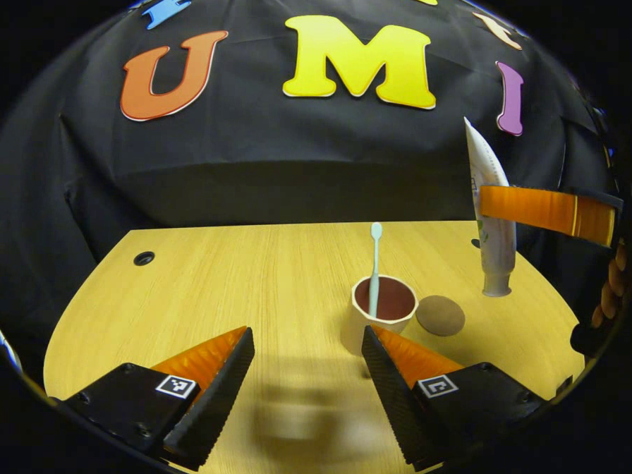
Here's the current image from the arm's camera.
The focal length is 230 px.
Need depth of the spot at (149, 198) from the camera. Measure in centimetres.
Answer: Around 45.0 cm.
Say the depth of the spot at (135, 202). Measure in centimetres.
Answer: Its depth is about 44.7 cm.
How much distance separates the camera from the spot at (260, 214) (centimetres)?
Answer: Close to 51.9 cm.
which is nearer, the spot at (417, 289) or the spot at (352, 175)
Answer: The nearer one is the spot at (417, 289).
